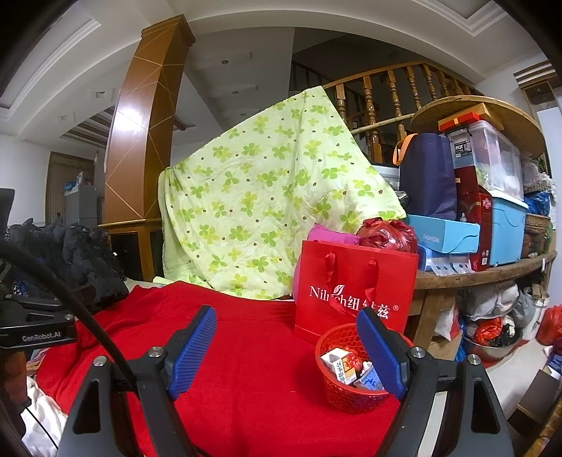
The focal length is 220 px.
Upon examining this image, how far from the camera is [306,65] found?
307.8cm

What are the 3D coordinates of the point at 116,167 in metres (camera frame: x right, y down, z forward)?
(-1.123, -0.539, 1.035)

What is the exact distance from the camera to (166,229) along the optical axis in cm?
126.6

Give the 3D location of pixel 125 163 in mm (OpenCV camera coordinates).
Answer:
(-1035, -548, 1038)

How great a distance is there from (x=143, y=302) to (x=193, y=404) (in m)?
0.612

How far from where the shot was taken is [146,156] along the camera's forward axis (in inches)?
42.03

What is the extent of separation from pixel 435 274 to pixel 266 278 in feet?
2.832

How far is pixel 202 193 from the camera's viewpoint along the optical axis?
4.203 ft

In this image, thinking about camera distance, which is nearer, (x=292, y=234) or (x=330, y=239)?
(x=330, y=239)

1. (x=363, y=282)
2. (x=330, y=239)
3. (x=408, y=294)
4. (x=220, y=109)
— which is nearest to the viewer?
(x=408, y=294)

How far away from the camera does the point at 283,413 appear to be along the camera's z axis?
37.2 cm

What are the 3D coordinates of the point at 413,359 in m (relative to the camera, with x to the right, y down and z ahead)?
(0.056, 0.048, 0.072)

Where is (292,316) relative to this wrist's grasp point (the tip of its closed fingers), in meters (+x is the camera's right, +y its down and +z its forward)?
(0.031, 0.245, 0.726)

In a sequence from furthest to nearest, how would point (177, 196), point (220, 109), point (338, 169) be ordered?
point (220, 109)
point (177, 196)
point (338, 169)

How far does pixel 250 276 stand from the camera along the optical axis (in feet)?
3.921

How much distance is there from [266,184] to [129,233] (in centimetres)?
93.4

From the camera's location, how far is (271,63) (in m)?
2.145

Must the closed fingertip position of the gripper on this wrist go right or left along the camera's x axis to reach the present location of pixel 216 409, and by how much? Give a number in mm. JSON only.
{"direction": "left", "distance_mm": 156}

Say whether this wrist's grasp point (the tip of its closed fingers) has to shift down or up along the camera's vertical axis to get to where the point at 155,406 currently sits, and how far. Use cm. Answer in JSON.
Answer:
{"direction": "down", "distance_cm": 1.9}

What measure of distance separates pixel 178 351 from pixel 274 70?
3.458 meters

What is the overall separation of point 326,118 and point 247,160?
1.869ft

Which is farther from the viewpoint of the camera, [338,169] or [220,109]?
[220,109]

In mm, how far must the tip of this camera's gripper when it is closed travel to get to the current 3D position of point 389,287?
442

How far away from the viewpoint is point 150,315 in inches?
30.81

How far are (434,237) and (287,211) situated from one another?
2.784 ft

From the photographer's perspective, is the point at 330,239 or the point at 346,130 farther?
the point at 346,130

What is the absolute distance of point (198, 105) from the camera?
2748 millimetres
